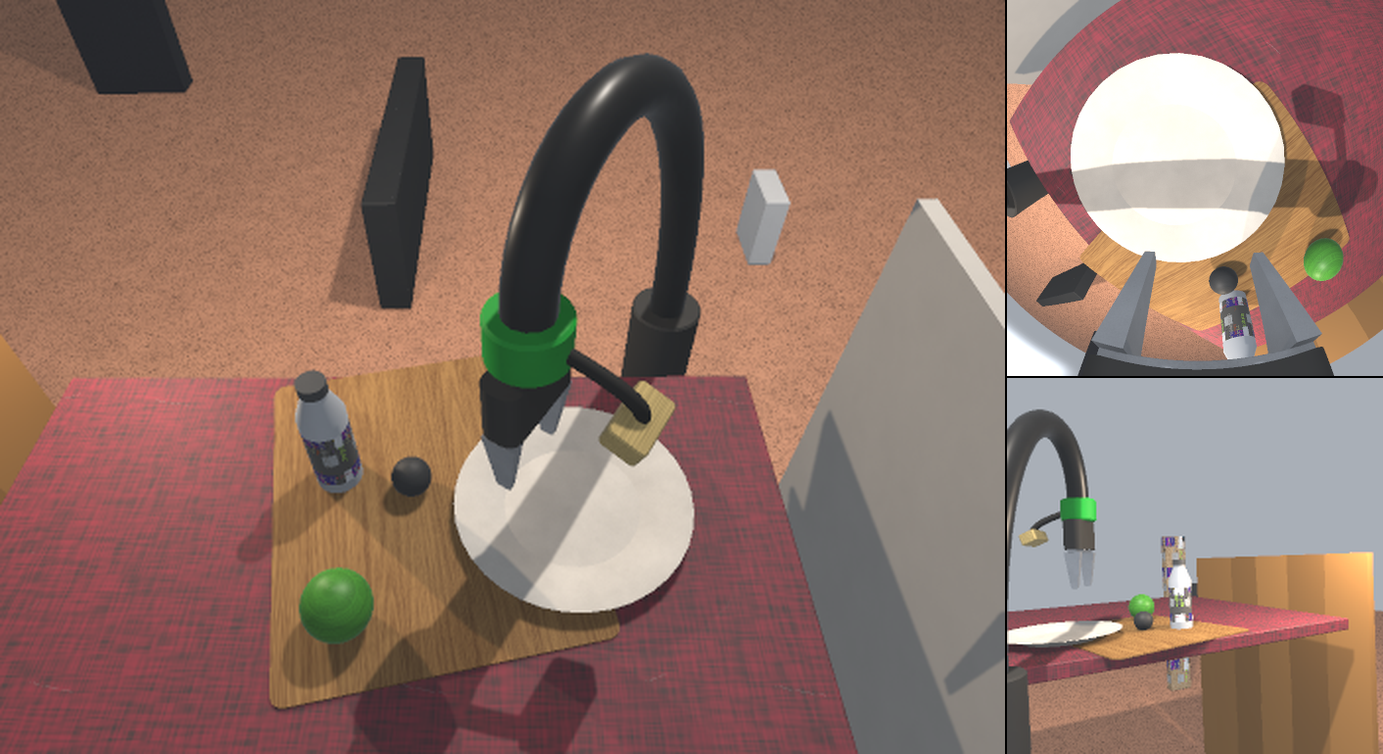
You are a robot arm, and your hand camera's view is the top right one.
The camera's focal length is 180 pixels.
100 mm: is the bottle at (1236, 326) farther than that from the camera? Reply YES or NO. YES
distance camera the plate at (1178, 157) Maybe 195 mm.
More than 100 mm between the camera and the ball at (1223, 280)? Reply YES or NO. YES
What's the camera depth reading for the spot at (1190, 208)? That's 218 mm.
Say the depth of the spot at (1303, 182). I'd say 209 mm.
Work out how far the spot at (1339, 101) is from the camera's viewpoint. Close to 170 mm.
Given 90 mm, is the spot at (1242, 230) nearer the camera than that? Reply YES or NO. NO
The spot at (1127, 202) is how far from the camera? Approximately 216 mm.
